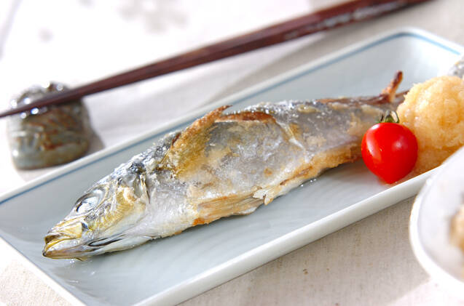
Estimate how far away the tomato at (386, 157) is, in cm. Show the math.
Edges: (389, 122), (389, 184)
Physical span ≈ 3.1 cm
Span in the image = 184 − 122 = 62 px
Focal length ≈ 1660 px
Distance = focal length × physical span ÷ span in the image = 1660 × 3.1 ÷ 62 = 83.0 cm
